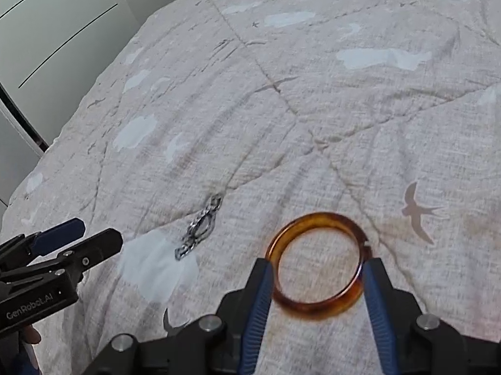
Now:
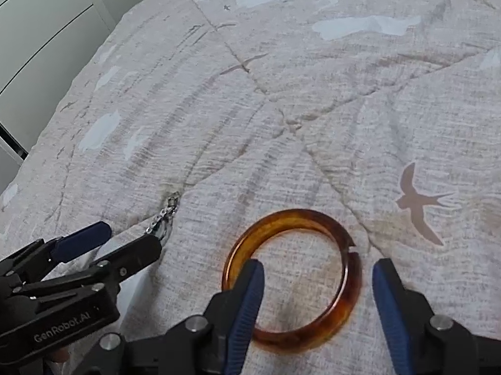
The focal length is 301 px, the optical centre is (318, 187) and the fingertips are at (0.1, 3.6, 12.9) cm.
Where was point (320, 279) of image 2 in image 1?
[341, 265]
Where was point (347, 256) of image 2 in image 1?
[363, 249]
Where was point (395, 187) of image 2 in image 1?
[401, 199]
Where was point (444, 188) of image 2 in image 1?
[438, 203]
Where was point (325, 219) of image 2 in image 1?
[346, 220]
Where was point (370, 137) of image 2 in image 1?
[383, 160]
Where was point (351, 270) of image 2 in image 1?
[365, 260]
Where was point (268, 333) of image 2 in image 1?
[300, 303]
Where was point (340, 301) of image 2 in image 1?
[355, 282]
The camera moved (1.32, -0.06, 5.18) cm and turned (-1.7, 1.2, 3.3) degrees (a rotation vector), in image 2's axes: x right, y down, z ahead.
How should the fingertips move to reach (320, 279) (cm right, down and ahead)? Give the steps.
Match in image 1: (341, 265)
Lens distortion: small
Corrected for the turn = (341, 265) rotated by (1.7, -1.2, -3.3) degrees = (339, 254)
Parallax in y = 254 - 279 = -25 px
Pixels from centre = 254 - 187 = 67 px
Depth = (focal length × move down - pixels from centre × move ahead) / parallax = (301 × (-0.06) - 67 × 5.18) / (-25) = (-18.06 - 347.06) / (-25) = -365.12 / (-25) = 14.6 cm
Right of the camera = (x - centre x) × depth / focal length = (320 - 318) × 14.6 / 301 = 0.1 cm
Down from the camera = (y - centre y) × depth / focal length = (279 - 187) × 14.6 / 301 = 4.5 cm
From the fingertips = (right, down, depth) - fingertips = (0.1, 4.5, 14.6) - (0.1, 3.6, 12.9) = (0.0, 0.9, 1.7) cm
Between the fingers? maybe
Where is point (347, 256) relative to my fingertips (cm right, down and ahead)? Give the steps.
Match in image 1: (363, 249)
Lens distortion: small
Corrected for the turn = (363, 249) rotated by (1.7, -1.2, -3.3) degrees = (360, 237)
Parallax in y = 237 - 256 = -19 px
Pixels from centre = 237 - 187 = 50 px
Depth = (focal length × move down - pixels from centre × move ahead) / parallax = (301 × (-0.06) - 50 × 5.18) / (-19) = (-18.06 - 259) / (-19) = -277.06 / (-19) = 14.6 cm
Right of the camera ≈ 1.5 cm
Down from the camera ≈ 3.5 cm
From the fingertips = (right, down, depth) - fingertips = (1.5, 3.5, 14.6) - (0.1, 3.6, 12.9) = (1.4, -0.1, 1.7) cm
Between the fingers? no
